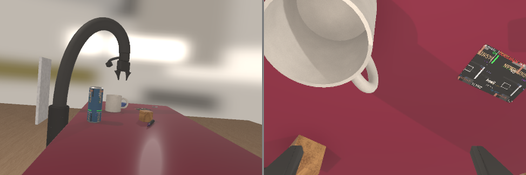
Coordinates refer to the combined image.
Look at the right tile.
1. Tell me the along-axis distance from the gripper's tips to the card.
approximately 16.3cm
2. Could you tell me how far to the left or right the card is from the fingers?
13.2cm right
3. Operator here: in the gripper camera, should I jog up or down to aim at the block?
down
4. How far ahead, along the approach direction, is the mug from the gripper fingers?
approximately 15.8cm
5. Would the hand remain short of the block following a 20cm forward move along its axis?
no
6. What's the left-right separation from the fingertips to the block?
10.8cm left
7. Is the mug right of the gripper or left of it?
left
